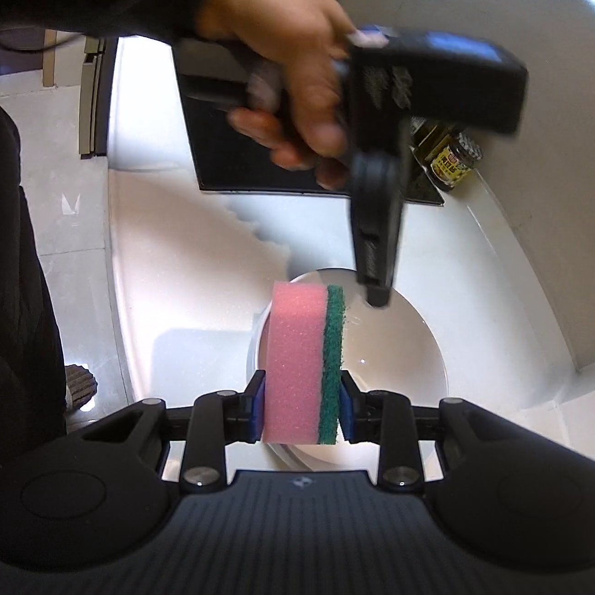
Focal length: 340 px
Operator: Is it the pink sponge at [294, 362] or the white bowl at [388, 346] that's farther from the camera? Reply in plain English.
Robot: The more distant is the white bowl.
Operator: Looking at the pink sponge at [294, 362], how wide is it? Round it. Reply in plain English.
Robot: 2 cm, roughly.
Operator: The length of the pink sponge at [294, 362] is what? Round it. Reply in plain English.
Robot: That's around 6 cm.
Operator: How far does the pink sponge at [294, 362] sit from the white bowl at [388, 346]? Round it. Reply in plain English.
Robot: I'd say 17 cm.
